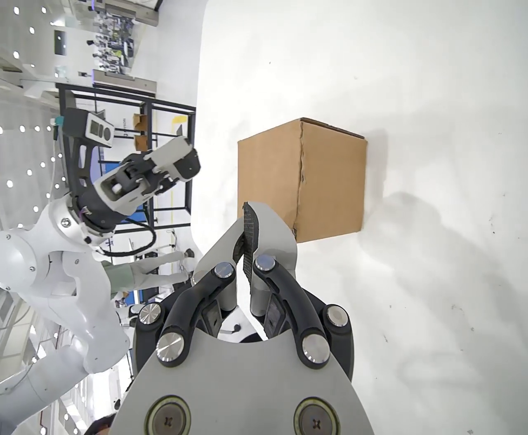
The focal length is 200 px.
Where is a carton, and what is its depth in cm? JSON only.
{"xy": [306, 181], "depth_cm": 13.4}
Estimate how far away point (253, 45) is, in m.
0.282
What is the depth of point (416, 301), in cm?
14.5
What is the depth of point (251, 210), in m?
0.106
